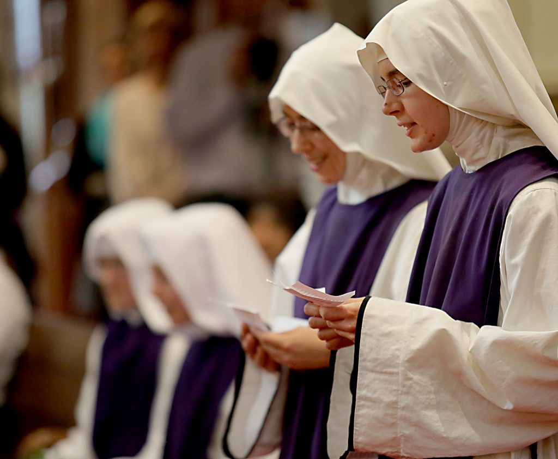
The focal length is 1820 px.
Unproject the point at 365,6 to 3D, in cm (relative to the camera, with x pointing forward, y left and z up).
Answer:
(1047, -50, 128)

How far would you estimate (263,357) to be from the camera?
5871 mm

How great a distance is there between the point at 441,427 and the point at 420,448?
0.33ft

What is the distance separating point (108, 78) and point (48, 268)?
2.17m

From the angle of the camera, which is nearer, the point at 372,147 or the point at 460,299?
the point at 460,299

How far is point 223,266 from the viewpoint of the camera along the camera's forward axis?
28.1ft

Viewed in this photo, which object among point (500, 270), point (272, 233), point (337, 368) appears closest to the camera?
point (500, 270)

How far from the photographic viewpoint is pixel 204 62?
14078mm

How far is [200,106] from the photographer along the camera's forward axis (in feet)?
45.4

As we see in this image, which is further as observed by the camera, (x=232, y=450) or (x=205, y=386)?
(x=205, y=386)

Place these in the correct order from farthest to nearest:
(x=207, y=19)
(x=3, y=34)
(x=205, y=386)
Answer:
1. (x=3, y=34)
2. (x=207, y=19)
3. (x=205, y=386)

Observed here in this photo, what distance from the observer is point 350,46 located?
19.4 feet

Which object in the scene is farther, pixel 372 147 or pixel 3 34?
pixel 3 34

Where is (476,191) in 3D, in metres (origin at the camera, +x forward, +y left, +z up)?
(4.44, -0.48, 0.09)

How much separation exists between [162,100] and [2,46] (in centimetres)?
438

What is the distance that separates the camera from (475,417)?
4.29 metres

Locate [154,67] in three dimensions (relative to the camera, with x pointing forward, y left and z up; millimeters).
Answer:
(14727, 1009, 1309)

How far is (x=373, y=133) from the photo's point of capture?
5.71 metres

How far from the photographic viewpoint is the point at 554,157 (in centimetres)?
430

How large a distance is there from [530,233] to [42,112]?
45.7 ft

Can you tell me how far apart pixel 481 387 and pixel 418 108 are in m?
0.74

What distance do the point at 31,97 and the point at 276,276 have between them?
531 inches

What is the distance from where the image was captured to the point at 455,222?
4.51 meters
